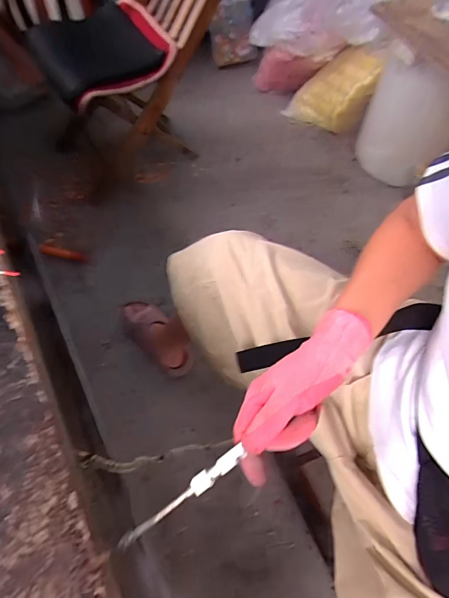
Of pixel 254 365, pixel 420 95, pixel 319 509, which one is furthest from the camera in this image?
pixel 420 95

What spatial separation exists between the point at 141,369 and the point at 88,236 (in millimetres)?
478

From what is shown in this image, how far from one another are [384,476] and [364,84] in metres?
1.304

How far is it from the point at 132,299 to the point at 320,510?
70.4 cm

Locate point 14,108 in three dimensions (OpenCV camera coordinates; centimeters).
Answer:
(-74.6, -67.7, 134.6)

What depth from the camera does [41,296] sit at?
3.136 ft

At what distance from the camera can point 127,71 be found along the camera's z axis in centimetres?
98.2

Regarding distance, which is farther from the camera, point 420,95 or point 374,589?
point 420,95

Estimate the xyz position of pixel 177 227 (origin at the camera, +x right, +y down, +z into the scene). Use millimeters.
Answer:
(-144, -219, 1161)

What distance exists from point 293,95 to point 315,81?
0.304 ft

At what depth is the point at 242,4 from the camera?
1315 millimetres

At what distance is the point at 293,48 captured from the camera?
1.269 meters

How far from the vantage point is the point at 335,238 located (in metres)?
1.224

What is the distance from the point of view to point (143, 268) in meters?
1.122

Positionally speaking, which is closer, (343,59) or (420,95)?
(420,95)

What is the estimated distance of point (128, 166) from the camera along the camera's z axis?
4.053ft

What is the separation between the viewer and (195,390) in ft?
3.188

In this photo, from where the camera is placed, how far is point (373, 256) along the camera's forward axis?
0.387 m

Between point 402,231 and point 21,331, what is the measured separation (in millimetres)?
427

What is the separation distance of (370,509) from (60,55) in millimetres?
1260

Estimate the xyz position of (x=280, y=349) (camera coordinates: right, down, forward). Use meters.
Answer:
(0.078, 0.072, 0.532)

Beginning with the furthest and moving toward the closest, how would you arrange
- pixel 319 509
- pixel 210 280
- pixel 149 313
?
pixel 149 313, pixel 319 509, pixel 210 280

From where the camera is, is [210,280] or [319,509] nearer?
[210,280]
